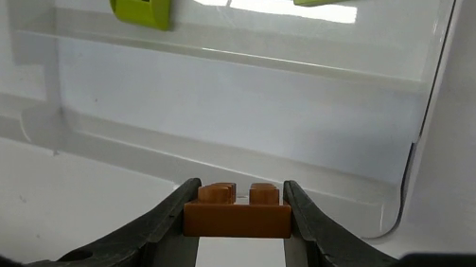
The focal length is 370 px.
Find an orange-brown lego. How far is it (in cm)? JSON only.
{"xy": [213, 215], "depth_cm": 11.1}
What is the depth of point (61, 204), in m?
0.338
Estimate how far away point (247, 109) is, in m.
0.240
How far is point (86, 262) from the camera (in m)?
0.070
